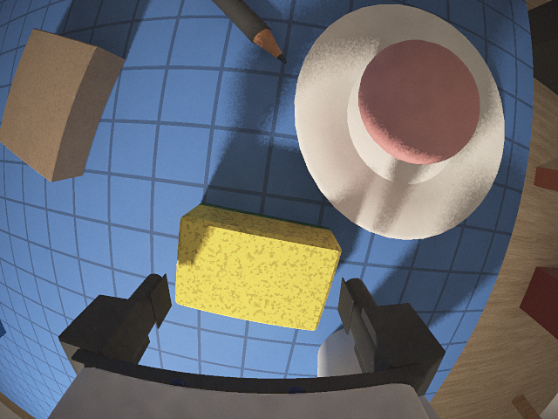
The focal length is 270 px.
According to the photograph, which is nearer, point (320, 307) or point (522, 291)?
point (320, 307)

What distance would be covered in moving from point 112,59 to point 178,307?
0.190m

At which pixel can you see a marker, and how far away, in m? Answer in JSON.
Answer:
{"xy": [250, 25], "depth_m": 0.135}

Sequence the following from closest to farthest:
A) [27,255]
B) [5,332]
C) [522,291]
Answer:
[27,255] < [5,332] < [522,291]

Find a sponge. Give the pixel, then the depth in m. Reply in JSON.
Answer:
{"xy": [255, 266], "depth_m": 0.143}

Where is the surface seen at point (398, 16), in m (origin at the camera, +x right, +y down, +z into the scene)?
(0.075, -0.122, 0.128)

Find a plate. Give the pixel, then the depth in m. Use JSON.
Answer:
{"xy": [361, 162], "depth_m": 0.162}

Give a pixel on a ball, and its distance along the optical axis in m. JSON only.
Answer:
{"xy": [418, 101], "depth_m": 0.094}

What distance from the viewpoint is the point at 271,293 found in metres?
0.147

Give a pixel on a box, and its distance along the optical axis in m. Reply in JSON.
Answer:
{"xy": [57, 103], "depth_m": 0.123}

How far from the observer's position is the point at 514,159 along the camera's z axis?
162 millimetres

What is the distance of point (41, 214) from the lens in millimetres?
179

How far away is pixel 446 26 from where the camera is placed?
0.410 feet

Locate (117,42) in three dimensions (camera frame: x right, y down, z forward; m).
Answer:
(-0.120, -0.124, 0.148)

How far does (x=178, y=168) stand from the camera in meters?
0.170

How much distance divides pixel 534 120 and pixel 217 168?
5.815 ft

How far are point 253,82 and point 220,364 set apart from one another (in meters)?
0.226

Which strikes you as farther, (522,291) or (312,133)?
(522,291)

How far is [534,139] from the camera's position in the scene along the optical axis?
3.296ft

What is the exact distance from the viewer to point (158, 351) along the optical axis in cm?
20.7

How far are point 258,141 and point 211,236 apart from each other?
67mm

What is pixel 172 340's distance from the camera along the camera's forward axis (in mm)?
203
